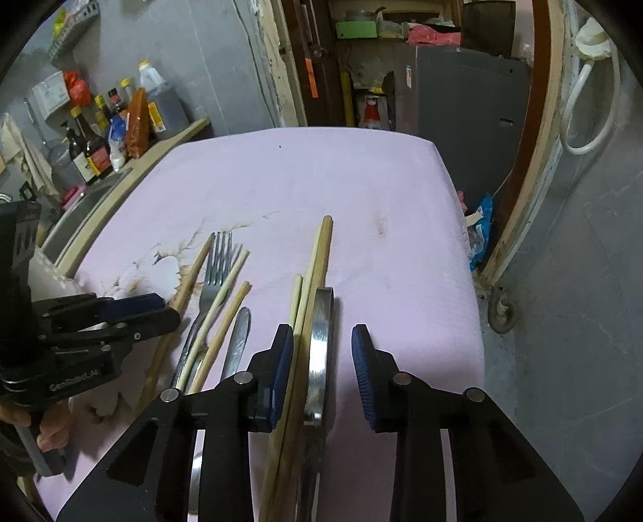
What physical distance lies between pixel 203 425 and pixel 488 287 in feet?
3.761

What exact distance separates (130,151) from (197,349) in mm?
664

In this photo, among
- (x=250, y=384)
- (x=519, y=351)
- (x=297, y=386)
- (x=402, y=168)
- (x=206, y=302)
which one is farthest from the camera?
(x=519, y=351)

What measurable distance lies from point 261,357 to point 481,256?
1.085 metres

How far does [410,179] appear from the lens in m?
0.225

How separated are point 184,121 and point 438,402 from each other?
2.443ft

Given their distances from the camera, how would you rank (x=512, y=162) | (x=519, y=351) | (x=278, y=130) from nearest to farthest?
1. (x=278, y=130)
2. (x=519, y=351)
3. (x=512, y=162)

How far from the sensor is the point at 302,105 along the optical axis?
0.546 m

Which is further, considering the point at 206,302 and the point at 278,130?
the point at 278,130

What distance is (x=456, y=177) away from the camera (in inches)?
35.81

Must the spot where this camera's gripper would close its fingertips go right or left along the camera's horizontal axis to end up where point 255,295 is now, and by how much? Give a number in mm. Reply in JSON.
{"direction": "left", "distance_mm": 46}

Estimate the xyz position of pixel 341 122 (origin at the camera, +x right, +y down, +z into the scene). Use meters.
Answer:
(0.135, -0.860, 1.271)

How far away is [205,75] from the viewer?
44.3 centimetres

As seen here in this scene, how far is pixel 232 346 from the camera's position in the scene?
148 mm

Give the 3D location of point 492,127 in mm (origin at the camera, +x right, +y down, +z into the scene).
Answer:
(694, -560, 681)

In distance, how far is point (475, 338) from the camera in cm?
12.5

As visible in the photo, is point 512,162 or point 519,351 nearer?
point 519,351

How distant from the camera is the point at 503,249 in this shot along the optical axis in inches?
28.80

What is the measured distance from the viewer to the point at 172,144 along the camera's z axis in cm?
45.9

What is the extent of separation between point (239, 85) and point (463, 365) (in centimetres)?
68.6

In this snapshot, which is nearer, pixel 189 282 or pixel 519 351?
pixel 189 282

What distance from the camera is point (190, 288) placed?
0.185 metres

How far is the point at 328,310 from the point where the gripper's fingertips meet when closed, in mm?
15

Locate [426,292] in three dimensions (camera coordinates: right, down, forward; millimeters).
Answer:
(69, 16, 149)

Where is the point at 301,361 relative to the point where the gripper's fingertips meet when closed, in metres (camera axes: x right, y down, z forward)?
(-0.011, 0.017, 0.004)

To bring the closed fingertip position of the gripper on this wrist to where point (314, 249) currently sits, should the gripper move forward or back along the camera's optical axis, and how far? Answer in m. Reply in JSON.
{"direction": "forward", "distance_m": 0.055}

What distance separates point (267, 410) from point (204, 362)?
0.098 m
